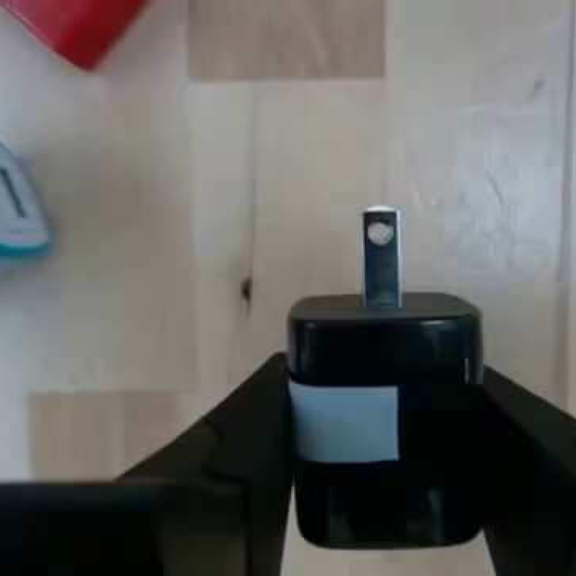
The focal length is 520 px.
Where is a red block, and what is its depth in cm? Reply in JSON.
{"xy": [79, 24], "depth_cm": 11.0}
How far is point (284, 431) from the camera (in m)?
0.078
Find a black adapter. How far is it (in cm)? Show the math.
Pixel: (384, 349)
Edge pixels: (290, 377), (480, 377)
Apparent size = 480 − 290 = 190 px
True size ≈ 3.0 cm
Distance = focal length × true size / apparent size = 520 × 3.0 / 190 = 8.2 cm
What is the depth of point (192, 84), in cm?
12.3
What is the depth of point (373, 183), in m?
0.124
